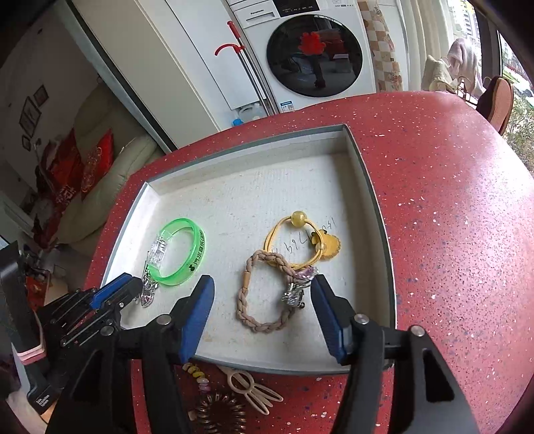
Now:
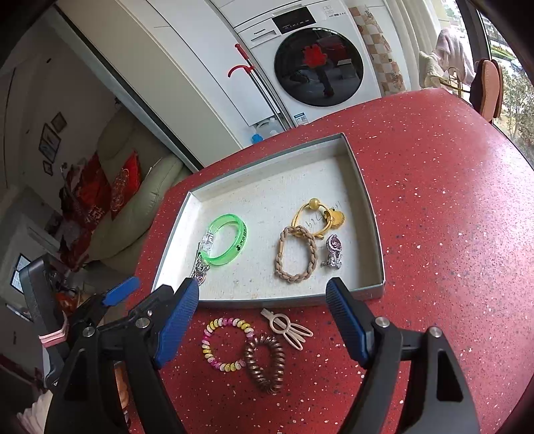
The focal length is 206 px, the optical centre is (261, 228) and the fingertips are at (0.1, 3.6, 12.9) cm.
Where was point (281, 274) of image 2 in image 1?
[244, 319]
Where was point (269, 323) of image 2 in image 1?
[227, 379]
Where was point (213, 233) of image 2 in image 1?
[166, 241]
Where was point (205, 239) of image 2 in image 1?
[154, 248]
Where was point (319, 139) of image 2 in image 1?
[311, 129]
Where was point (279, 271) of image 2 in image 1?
[242, 315]
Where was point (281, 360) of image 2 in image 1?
[242, 424]
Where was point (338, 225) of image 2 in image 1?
[331, 256]
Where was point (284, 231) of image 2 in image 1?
[253, 257]
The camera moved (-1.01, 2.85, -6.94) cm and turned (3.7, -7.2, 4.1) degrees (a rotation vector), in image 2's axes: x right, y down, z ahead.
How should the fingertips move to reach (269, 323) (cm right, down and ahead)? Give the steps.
Match in image 1: (227, 379)
Lens distortion: too large to triangulate
Estimated depth ≈ 18.3 cm
Right of the camera ≈ 0.8 cm
Down from the camera ≈ 9.1 cm
Offset = (right, down, depth) - fingertips = (0.8, 9.1, 18.3) - (0.1, 3.6, 12.9) = (0.7, 5.5, 5.4) cm
If I closed now, would that point be between the fingertips? no
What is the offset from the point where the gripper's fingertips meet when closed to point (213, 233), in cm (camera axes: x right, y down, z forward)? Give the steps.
Match in image 1: (166, 241)
Lens distortion: small
Corrected for the turn = (166, 241) rotated by (-3.7, 7.2, -4.1) degrees = (197, 259)
Disparity in y = 259 - 233 = 26 px
Pixels from centre = 259 - 228 = 31 px
Depth = (focal length × move down - pixels from centre × move ahead) / disparity = (206 × 2.85 - 31 × (-6.94)) / 26 = (587.1 - (-215.14)) / 26 = 802.24 / 26 = 30.9 cm
Right of the camera = (x - centre x) × depth / focal length = (213 - 261) × 30.9 / 206 = -7.2 cm
Down from the camera = (y - centre y) × depth / focal length = (233 - 228) × 30.9 / 206 = 0.8 cm
Offset = (right, down, depth) - fingertips = (-7.2, 0.8, 30.9) - (0.1, 3.6, 12.9) = (-7.3, -2.8, 18.0) cm
If I closed now, would that point be between the fingertips? no
